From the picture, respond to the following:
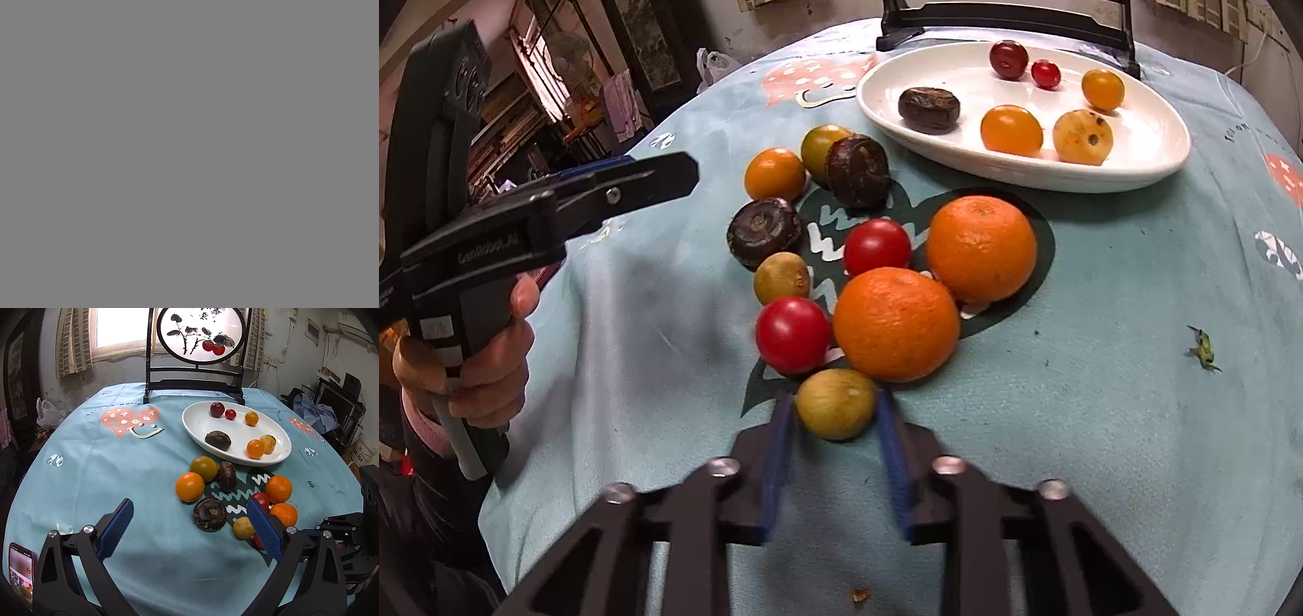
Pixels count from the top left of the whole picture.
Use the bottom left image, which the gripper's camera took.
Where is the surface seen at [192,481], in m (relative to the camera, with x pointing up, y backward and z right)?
(-0.029, -0.179, 0.004)

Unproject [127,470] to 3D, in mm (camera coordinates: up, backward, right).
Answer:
(-19, -217, -99)

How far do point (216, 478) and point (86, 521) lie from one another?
0.20m

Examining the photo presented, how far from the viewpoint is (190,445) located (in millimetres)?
279

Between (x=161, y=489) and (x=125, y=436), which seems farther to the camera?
(x=125, y=436)

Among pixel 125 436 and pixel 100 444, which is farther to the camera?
pixel 125 436

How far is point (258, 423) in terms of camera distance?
1.203 ft

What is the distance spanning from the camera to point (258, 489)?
0.692 ft

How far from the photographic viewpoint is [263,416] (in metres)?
0.37

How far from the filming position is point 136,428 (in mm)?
306

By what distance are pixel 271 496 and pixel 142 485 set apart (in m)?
0.19

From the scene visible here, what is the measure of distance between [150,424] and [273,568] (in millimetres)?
358

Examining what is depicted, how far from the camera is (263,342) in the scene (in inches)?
28.26

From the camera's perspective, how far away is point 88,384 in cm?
86.8

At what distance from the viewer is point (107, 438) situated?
268mm

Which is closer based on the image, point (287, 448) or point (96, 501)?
point (96, 501)

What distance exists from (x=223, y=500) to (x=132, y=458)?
0.541ft
